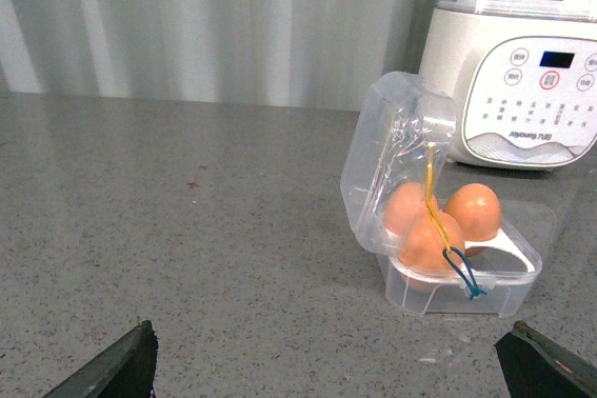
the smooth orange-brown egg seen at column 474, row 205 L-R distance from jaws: Right 120mm
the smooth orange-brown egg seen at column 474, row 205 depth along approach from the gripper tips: 191mm
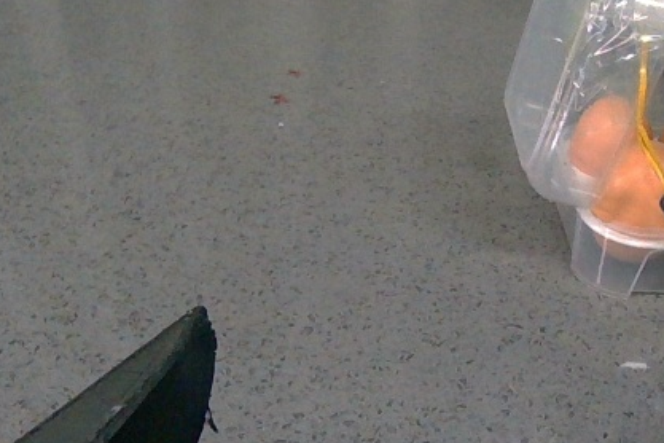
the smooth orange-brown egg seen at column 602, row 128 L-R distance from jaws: Right 63mm
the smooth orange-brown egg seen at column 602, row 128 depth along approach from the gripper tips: 146mm
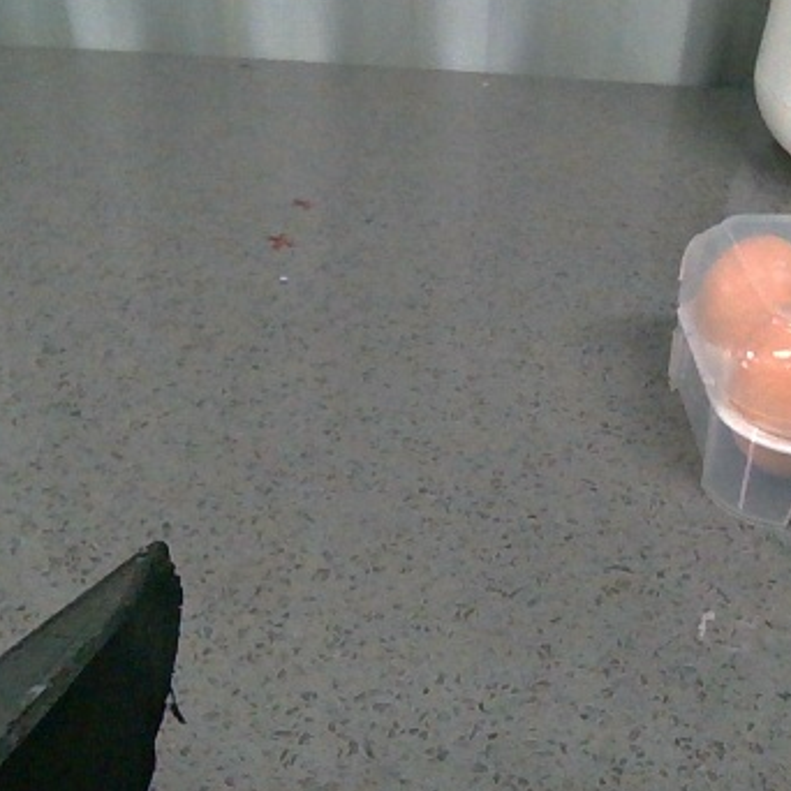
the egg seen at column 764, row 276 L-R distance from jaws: Right 83mm
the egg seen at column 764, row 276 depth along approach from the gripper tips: 190mm
